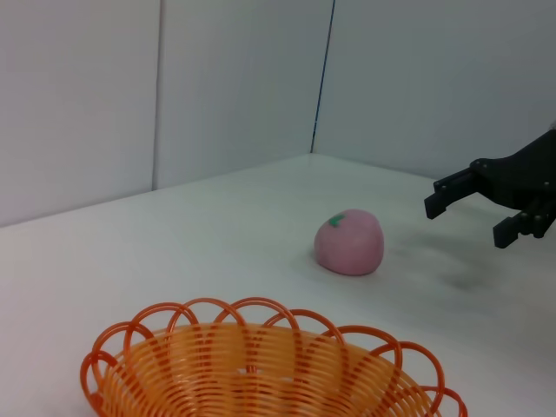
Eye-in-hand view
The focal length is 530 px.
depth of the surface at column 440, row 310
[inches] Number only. 16.4
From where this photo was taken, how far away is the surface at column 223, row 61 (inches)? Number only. 25.5
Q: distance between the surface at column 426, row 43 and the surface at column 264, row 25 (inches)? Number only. 9.7
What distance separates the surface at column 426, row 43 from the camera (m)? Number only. 0.772
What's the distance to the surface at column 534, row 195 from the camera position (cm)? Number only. 42.1
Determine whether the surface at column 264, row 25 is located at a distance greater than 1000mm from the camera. No
